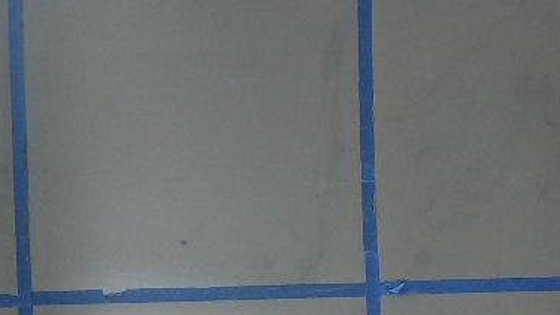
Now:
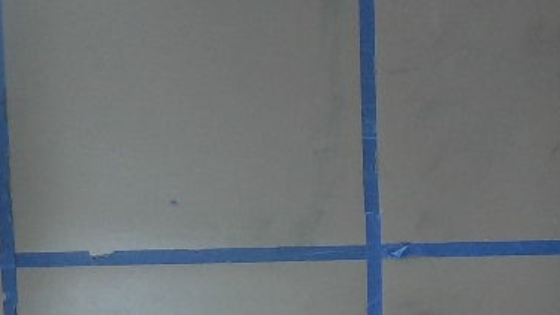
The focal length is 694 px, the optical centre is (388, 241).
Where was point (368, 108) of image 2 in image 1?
[366, 153]
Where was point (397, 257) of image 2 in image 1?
[395, 294]
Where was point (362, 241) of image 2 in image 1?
[361, 278]
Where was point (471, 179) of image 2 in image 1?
[464, 220]
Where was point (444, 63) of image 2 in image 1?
[438, 111]
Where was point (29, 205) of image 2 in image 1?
[46, 246]
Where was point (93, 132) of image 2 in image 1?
[108, 177]
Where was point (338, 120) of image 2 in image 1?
[338, 165]
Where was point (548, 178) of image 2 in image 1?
[538, 218]
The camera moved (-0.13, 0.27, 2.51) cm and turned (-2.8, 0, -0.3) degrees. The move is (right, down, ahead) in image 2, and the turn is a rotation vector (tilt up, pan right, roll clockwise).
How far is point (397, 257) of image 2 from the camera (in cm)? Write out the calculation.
Same point in image 1: (395, 294)
Lens distortion: small
With the camera's turn undone = (395, 294) rotated by (2.8, 0, 0.3) degrees = (395, 260)
Parallax in y = 260 - 257 = 3 px, too small to triangulate
Estimated depth ≈ 46.8 cm
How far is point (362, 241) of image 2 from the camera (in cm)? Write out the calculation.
Same point in image 1: (361, 278)
Lens distortion: small
With the camera's turn undone = (361, 278) rotated by (2.8, 0, 0.3) degrees = (361, 244)
Parallax in y = 244 - 241 = 3 px, too small to triangulate
Estimated depth ≈ 46.7 cm
